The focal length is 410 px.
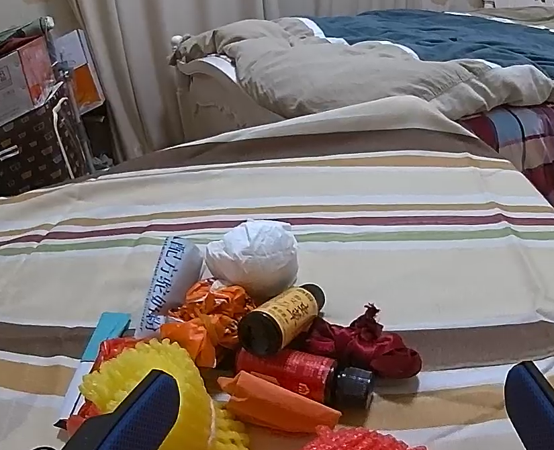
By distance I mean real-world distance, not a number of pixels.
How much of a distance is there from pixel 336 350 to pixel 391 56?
0.588m

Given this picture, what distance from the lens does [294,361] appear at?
7.72 inches

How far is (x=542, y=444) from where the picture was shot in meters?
0.073

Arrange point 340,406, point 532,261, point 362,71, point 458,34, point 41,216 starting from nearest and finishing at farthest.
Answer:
point 340,406 → point 532,261 → point 41,216 → point 362,71 → point 458,34

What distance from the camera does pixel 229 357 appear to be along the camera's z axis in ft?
0.689

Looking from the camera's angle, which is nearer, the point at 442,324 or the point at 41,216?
the point at 442,324

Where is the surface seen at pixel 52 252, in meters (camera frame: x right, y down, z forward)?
(-0.221, 0.023, 0.360)

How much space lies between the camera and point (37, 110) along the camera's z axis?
982mm

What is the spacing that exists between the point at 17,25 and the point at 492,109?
6.684ft

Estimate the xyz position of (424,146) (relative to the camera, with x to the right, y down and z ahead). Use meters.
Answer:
(0.159, -0.088, 0.424)

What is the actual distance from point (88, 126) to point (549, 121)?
1788mm

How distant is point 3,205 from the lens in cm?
48.2

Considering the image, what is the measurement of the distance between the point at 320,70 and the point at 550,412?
2.117 feet

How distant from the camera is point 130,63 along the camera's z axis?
1809 millimetres

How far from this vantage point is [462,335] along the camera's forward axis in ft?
0.710

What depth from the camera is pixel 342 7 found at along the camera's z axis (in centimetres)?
212.9

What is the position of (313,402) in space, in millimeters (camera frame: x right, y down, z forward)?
(15, 80, 173)

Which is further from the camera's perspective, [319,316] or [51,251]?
[51,251]

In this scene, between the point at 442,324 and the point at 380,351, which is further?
the point at 442,324

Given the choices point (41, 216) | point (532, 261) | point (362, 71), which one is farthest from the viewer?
point (362, 71)

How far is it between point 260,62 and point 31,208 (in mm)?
539

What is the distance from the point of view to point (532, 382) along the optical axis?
8.5 cm

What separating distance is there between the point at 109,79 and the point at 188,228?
1.727 meters
